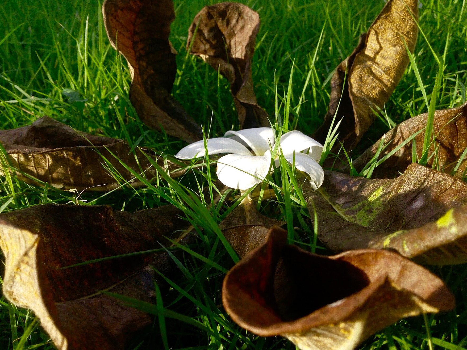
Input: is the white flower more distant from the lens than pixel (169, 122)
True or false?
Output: False
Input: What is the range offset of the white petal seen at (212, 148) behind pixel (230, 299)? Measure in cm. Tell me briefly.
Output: The extra depth of the white petal seen at (212, 148) over pixel (230, 299) is 10.7cm.
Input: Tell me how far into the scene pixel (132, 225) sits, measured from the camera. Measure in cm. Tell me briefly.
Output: The estimated depth of pixel (132, 225) from the camera is 29.9cm.
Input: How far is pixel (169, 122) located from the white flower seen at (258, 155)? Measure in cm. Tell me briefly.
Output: A string stretched from pixel (169, 122) to the white flower seen at (258, 155) would measure 8.1cm.
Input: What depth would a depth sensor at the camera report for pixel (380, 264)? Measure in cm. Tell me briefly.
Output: Relative to the camera, pixel (380, 264) sits at a depth of 22.5cm.
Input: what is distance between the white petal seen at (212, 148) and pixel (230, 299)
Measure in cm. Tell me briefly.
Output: Measured point to point, the white petal seen at (212, 148) and pixel (230, 299) are 12.3cm apart.
